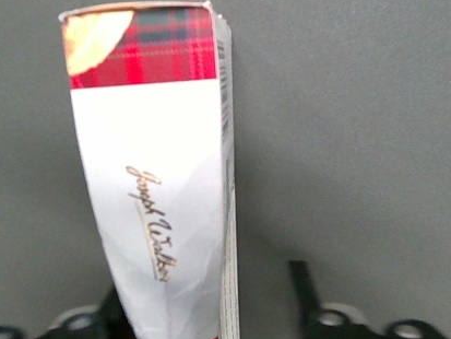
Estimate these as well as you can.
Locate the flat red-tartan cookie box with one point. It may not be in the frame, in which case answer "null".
(166, 199)
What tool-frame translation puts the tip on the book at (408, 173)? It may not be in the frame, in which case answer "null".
null
